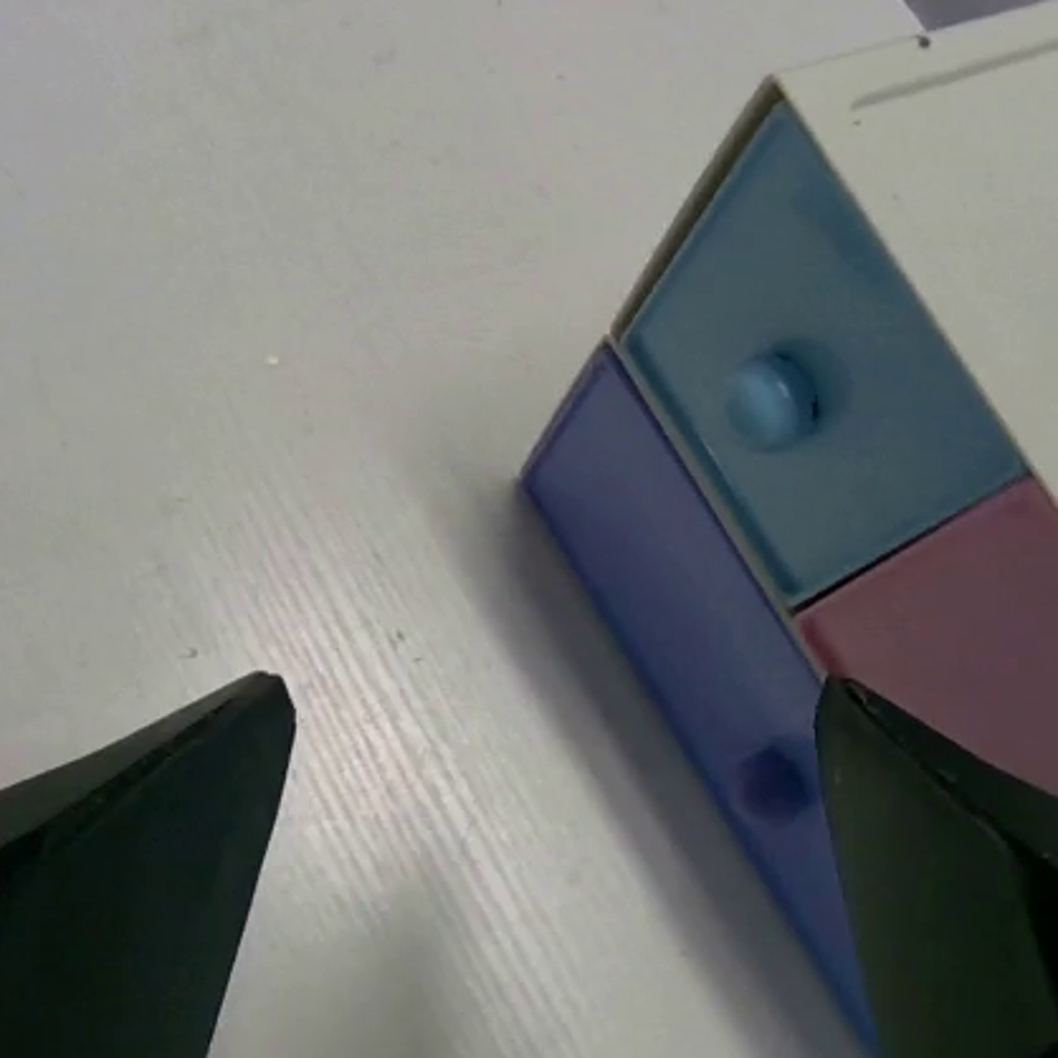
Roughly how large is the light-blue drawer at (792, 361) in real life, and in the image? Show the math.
Physical size: about 7.2 cm
Edges: (700, 218), (907, 540)
Size in the image = sqrt((907 - 700)^2 + (540 - 218)^2) = 383 px
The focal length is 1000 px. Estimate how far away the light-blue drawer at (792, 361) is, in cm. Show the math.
Distance from the camera = focal length * physical size / size in the image = 1000 * 7.2 / 383 = 18.8 cm
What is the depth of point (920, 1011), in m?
0.106
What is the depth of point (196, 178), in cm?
30.0
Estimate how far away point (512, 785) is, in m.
0.272
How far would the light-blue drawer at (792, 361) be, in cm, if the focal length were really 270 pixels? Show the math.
Distance from the camera = focal length * physical size / size in the image = 270 * 7.2 / 383 = 5.1 cm
